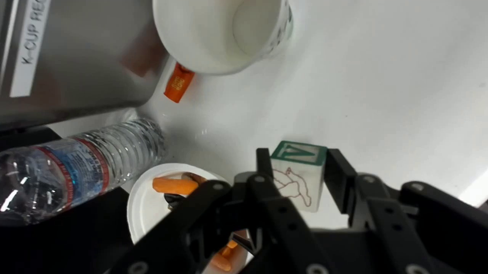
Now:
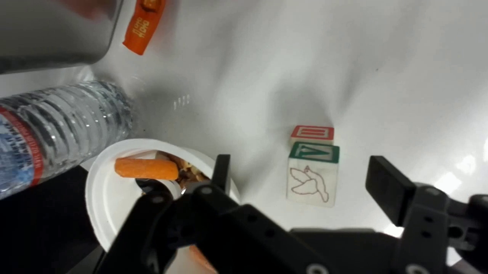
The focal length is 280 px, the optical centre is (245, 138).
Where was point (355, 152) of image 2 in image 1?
hidden
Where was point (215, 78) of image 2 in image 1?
[230, 119]
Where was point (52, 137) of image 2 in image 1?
[115, 160]
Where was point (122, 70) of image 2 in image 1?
[159, 111]
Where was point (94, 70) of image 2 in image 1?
[138, 112]
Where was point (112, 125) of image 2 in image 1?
[151, 152]
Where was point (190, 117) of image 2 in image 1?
[209, 148]
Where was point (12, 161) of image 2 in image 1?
[92, 177]
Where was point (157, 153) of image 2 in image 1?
[183, 174]
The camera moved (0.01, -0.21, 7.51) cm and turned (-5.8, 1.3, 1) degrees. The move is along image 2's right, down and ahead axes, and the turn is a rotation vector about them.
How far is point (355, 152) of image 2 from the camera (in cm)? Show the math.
Same point in image 1: hidden, so can't triangulate
Estimated depth ~ 21.3 cm
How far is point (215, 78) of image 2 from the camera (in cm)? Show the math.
Same point in image 1: (230, 119)
Lens distortion: small
With the camera's turn undone = (230, 119) rotated by (5.8, -1.3, -1) degrees = (223, 91)
Shift in y = 91 - 78 = 13 px
Pixels from centre = 91 - 138 = -47 px
Depth = (focal length * move down - pixels from centre * move ahead) / shift = (280 * (-0.21) - (-47) * 7.51) / 13 = (-58.8 - (-352.97)) / 13 = 294.17 / 13 = 22.6 cm
